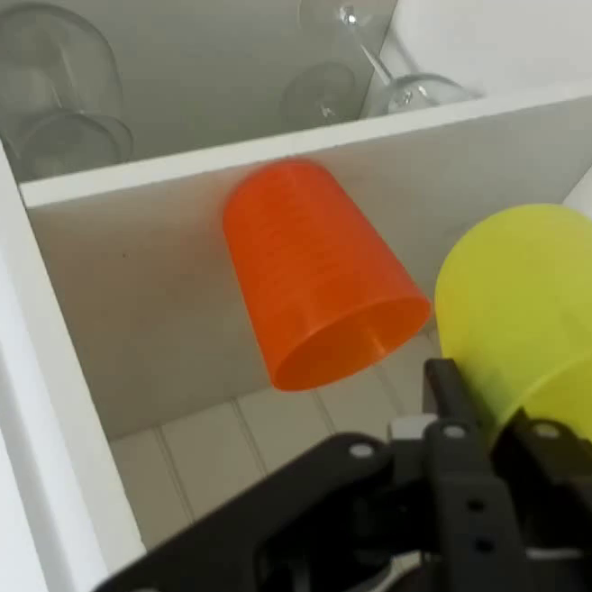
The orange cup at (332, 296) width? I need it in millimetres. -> Best guess: 63 mm.
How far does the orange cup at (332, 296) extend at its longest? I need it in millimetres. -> About 96 mm.
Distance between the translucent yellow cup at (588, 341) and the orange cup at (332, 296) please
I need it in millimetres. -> Looks like 127 mm.
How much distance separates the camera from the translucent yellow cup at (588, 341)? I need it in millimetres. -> The camera is 138 mm from the translucent yellow cup at (588, 341).
